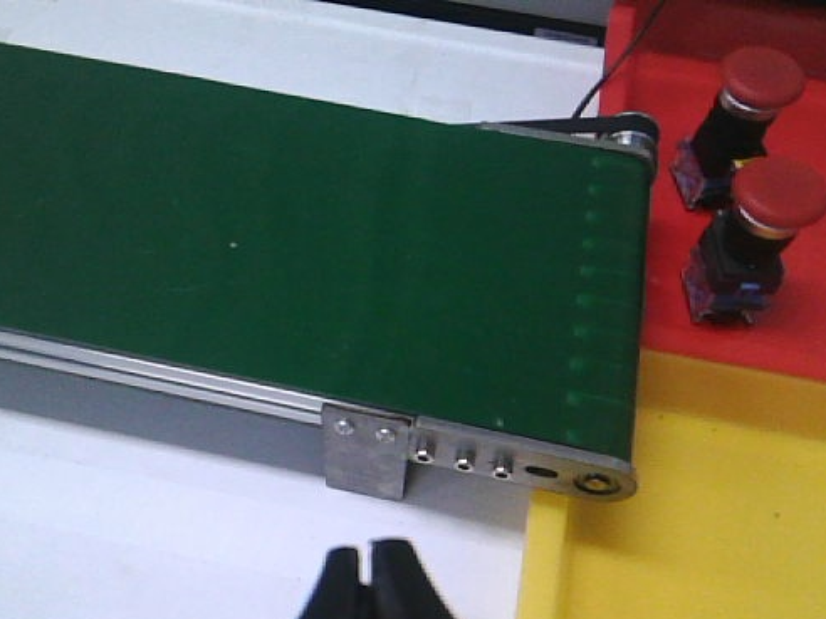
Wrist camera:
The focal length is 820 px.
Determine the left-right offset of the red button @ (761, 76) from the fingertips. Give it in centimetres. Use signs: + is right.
17.7

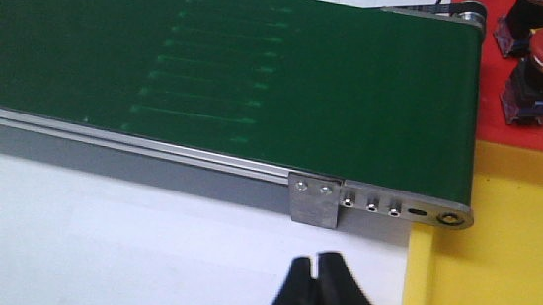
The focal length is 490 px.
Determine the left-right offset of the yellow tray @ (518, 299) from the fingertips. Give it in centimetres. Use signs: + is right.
13.3

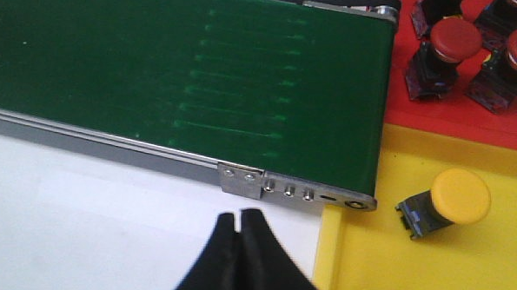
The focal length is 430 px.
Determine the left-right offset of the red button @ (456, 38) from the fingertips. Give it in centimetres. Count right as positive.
16.5

